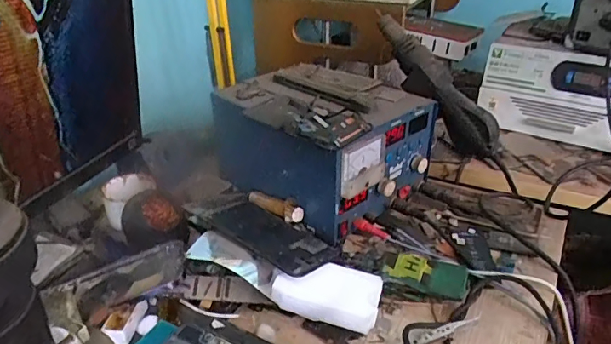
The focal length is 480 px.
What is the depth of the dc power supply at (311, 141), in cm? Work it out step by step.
Edge pixels: (212, 114), (438, 114)
Physical span ≈ 29.2 cm
Span in pixels = 438 - 212 = 226 px
Depth = focal length * physical span / span in pixels = 480 * 29.2 / 226 = 62.0 cm
